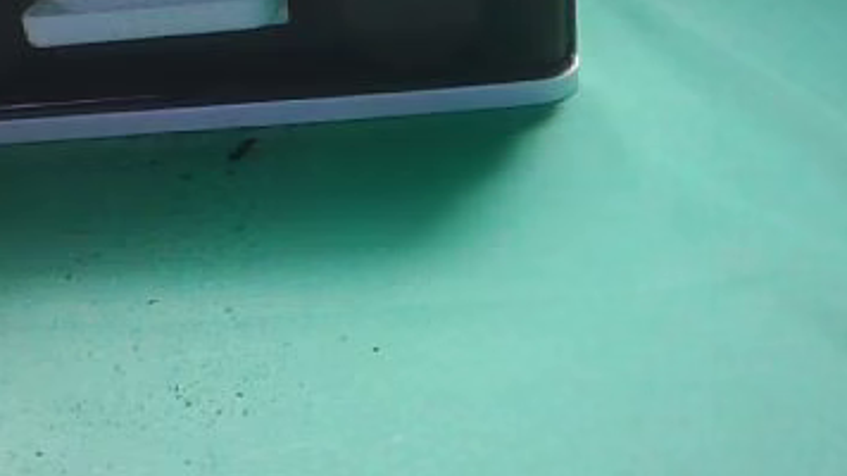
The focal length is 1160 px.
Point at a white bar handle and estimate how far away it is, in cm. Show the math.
Location: (234, 3)
Endpoints: (24, 24), (287, 0)
Size in the image = √((287 - 24)² + (24 - 0)²) = 264 px
Actual size ≈ 10.4 cm
Depth = focal length · actual size / size in the image = 1160 · 10.4 / 264 = 45.7 cm
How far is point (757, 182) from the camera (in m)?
0.436
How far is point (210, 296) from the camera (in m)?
0.414
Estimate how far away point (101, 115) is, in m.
0.511
